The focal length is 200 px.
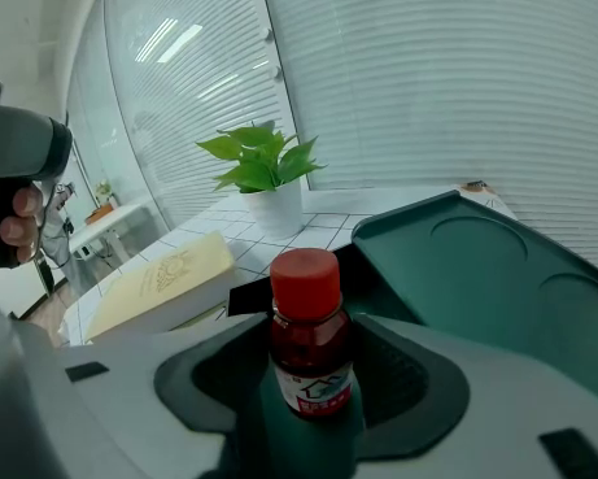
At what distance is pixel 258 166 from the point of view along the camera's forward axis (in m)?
0.26

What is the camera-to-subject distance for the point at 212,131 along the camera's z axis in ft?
1.96

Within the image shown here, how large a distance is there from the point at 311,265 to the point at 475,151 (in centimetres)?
49.0

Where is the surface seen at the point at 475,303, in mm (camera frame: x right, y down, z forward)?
(108, 43, 94)

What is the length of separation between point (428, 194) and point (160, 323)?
0.51 m

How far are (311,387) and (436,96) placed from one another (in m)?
0.52

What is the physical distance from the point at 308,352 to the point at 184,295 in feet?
0.58

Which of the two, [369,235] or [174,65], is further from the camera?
[174,65]

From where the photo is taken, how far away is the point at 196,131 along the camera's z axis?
627mm

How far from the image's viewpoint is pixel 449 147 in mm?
342

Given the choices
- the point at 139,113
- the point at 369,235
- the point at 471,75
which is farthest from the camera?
the point at 139,113

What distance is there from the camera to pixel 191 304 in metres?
0.22

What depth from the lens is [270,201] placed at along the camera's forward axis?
297 mm

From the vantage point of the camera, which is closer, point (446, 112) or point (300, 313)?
point (300, 313)

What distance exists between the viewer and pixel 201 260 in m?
0.26

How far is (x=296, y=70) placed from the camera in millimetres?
388

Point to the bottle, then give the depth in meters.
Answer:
(309, 334), 0.100 meters

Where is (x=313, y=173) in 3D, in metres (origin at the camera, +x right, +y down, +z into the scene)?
(0.040, -0.191, 0.542)
